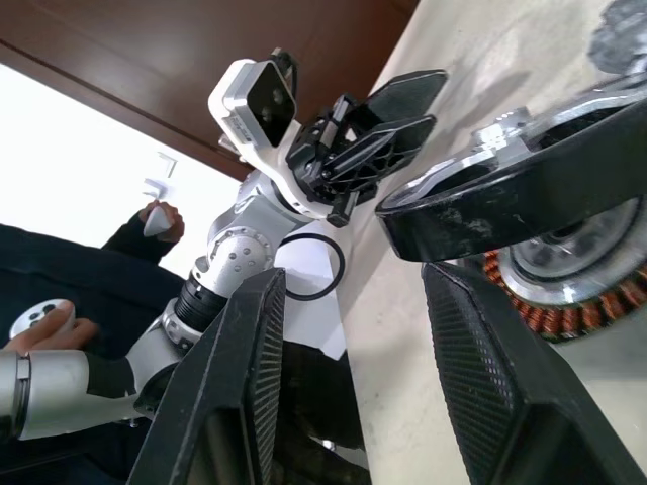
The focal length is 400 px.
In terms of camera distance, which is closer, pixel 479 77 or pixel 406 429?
pixel 406 429

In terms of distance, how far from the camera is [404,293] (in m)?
0.295

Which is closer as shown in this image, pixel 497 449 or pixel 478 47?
pixel 497 449

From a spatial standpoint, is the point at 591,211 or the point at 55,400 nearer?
the point at 591,211

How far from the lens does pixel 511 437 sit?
0.058m

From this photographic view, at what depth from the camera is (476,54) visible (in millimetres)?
344

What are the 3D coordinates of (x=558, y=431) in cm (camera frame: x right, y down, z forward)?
(3.4, 2.7, 5.6)

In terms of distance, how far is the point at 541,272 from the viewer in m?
0.147

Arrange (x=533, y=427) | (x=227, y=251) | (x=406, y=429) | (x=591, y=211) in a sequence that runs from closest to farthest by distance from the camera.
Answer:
(x=533, y=427) < (x=591, y=211) < (x=406, y=429) < (x=227, y=251)

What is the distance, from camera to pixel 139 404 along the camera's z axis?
1.016ft

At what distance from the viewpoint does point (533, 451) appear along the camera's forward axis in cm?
5.8

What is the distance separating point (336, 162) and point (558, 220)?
0.496 feet

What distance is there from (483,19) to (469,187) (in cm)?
35.2

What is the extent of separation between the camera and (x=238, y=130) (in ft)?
0.770

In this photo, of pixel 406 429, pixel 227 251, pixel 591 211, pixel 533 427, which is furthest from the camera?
pixel 227 251

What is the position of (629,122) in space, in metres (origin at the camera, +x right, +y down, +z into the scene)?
(0.061, -0.024, 0.078)

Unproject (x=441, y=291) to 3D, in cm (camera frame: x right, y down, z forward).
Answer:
(2.7, 1.1, 8.7)

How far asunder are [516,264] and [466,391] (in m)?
0.105

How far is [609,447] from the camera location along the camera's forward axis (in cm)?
5.3

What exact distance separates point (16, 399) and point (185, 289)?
0.133 m

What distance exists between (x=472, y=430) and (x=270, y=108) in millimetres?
211

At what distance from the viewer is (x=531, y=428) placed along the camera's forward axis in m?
0.057

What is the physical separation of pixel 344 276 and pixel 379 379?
157mm
